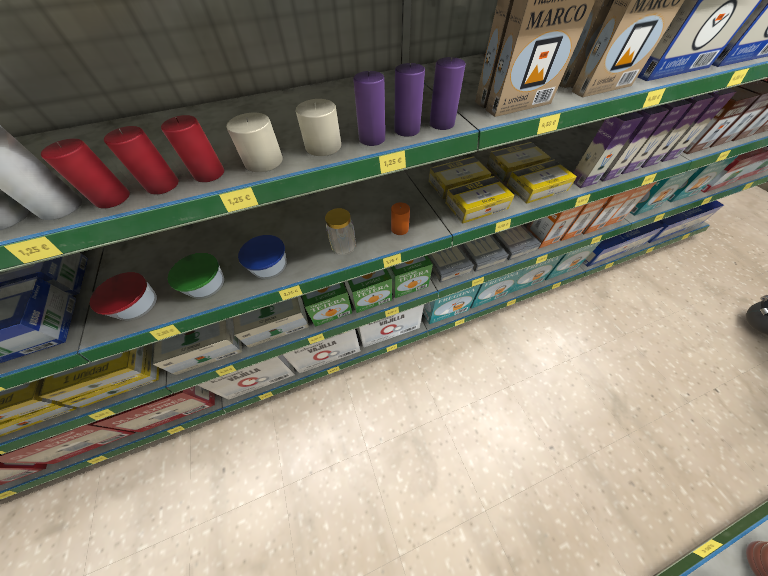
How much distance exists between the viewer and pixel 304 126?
0.550 metres

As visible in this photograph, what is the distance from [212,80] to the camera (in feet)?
2.399

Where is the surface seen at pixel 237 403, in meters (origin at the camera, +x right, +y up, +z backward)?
(-0.713, -0.562, -1.346)

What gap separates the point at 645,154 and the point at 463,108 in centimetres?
84.6

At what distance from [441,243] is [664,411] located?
1517mm

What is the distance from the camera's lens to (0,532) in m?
1.185

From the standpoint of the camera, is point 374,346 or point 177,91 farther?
point 374,346

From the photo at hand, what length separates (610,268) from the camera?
6.227 ft

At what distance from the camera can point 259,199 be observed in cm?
56.3

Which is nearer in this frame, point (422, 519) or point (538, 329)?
point (422, 519)

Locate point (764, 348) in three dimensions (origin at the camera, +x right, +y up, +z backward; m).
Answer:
(2.148, -0.342, -1.561)

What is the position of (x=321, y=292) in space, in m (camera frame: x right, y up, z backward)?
(-0.231, -0.017, -1.023)

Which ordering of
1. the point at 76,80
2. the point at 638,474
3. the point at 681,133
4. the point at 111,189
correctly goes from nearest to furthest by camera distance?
the point at 111,189 < the point at 76,80 < the point at 681,133 < the point at 638,474

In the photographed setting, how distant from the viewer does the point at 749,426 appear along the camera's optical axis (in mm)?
1346

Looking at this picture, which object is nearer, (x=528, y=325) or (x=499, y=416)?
(x=499, y=416)

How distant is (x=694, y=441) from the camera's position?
4.318 ft

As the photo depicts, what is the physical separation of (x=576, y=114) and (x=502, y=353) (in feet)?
3.973

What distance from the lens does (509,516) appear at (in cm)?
117.8

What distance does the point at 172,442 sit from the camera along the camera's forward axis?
1.363 m

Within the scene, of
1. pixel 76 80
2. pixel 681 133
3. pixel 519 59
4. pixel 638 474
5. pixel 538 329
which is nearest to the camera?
pixel 519 59

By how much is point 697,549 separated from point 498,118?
67.52 inches

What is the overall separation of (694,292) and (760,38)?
154.6cm

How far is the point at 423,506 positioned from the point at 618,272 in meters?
1.894
